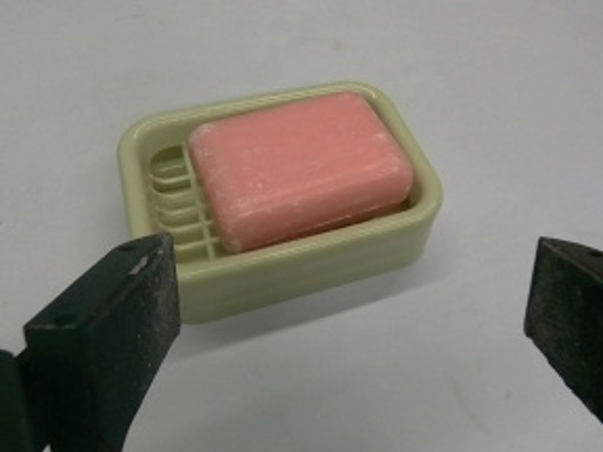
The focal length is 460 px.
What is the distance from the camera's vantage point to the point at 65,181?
0.215 metres

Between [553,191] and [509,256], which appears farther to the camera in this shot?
[553,191]

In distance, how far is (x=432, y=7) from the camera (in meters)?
0.316

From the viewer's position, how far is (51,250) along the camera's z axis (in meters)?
0.194

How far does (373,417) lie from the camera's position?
0.164 m

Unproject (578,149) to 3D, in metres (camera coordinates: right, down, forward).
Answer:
(0.152, -0.042, 0.247)

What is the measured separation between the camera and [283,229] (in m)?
0.165

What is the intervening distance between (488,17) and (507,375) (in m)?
0.251

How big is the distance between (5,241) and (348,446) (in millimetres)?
164

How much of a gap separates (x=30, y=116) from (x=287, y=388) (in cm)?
19.1

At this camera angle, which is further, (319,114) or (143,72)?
(143,72)

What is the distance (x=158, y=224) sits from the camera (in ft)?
0.577

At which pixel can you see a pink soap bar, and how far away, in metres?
[302,170], 0.168 metres

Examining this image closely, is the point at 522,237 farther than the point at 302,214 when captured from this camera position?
Yes

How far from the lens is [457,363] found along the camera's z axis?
0.581 ft

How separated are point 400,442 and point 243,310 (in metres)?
0.076

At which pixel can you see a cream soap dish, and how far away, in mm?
(403, 229), 174 mm

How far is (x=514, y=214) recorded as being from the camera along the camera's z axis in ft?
0.719

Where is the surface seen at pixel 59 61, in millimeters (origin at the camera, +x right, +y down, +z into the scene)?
(-138, -93, 261)
